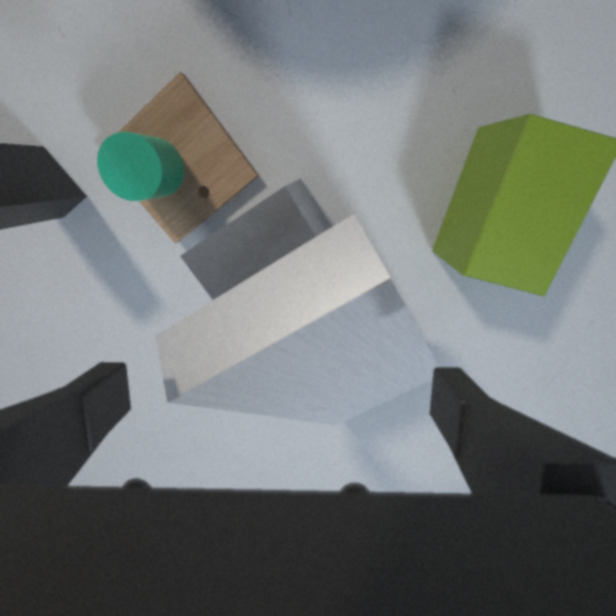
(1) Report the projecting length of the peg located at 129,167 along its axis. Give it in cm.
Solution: 3.4
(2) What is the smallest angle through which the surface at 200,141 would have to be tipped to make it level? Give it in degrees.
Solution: 0
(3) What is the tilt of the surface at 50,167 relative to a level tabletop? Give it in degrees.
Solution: 90
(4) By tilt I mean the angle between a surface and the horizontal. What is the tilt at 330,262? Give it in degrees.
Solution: 45
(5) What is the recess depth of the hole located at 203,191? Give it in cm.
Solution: 0.6
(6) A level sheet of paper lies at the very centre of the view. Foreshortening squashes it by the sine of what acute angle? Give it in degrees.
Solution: 69
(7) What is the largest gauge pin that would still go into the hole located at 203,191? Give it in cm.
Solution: 0.8
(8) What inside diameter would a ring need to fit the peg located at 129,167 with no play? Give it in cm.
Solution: 3.5
